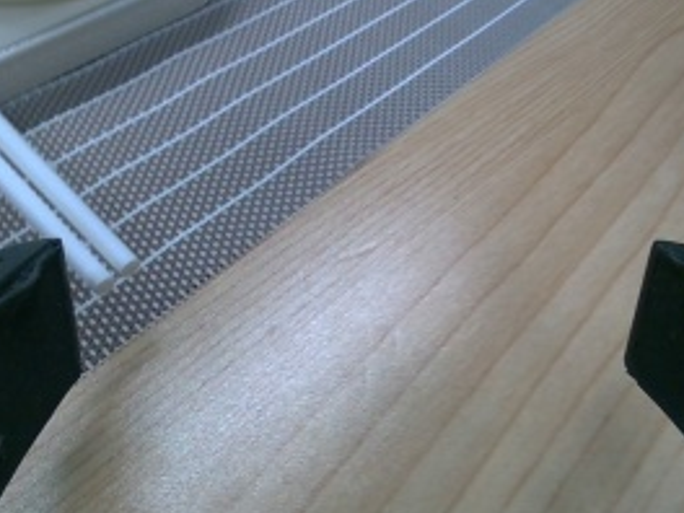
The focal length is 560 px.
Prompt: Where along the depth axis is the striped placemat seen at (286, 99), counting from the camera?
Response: 158mm.

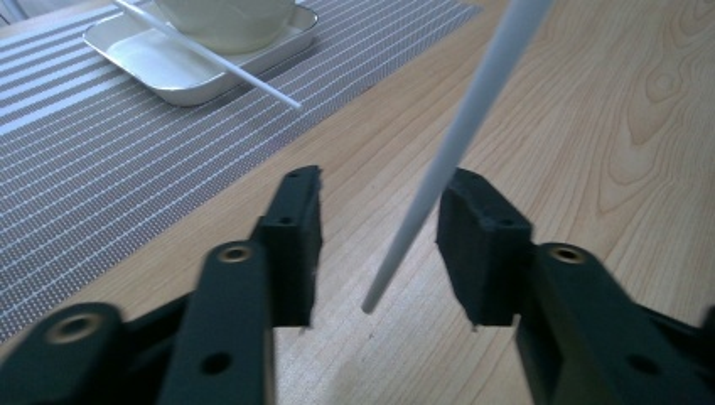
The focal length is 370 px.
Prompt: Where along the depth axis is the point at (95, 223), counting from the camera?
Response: 192mm.

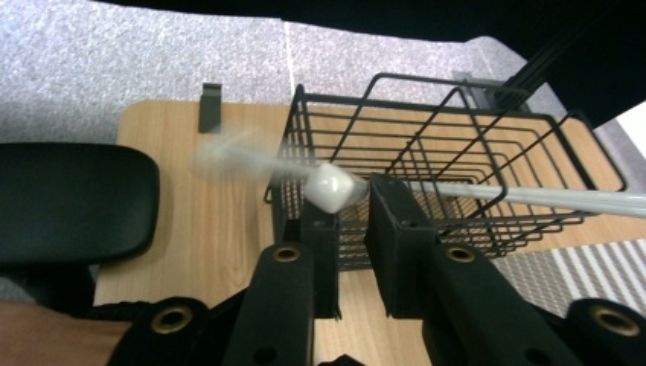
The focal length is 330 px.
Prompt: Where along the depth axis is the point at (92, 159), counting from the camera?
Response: 249mm.

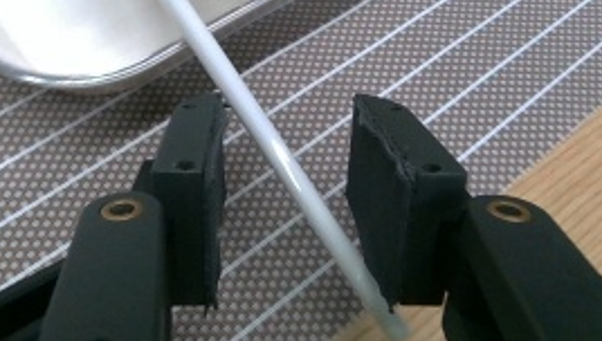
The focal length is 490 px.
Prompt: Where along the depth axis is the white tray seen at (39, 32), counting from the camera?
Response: 119mm.

